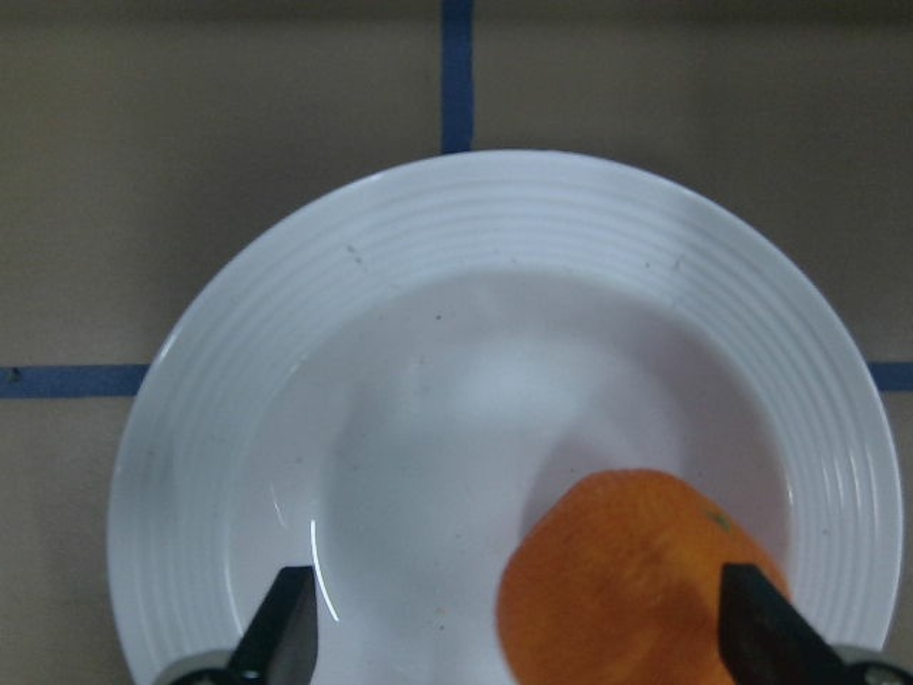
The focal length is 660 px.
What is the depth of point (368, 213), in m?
0.18
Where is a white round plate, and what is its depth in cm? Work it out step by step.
Position in the image: (471, 331)
Endpoints: (130, 418), (883, 418)
Size in pixels = 883 − 130 = 753 px
True size ≈ 21.0 cm
Distance from the camera = focal length × true size ÷ size in pixels = 660 × 21.0 ÷ 753 = 18.4 cm
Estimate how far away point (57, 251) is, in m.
0.21
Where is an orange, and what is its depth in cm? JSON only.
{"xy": [609, 591], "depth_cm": 16.4}
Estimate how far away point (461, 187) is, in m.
0.18
